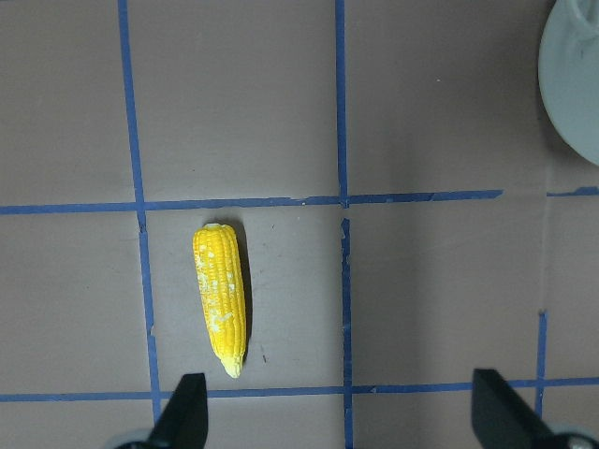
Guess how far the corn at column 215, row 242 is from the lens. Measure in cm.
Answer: 47.2cm
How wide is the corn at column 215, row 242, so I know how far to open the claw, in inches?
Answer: 1.8in
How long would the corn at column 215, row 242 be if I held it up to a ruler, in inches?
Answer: 7.3in
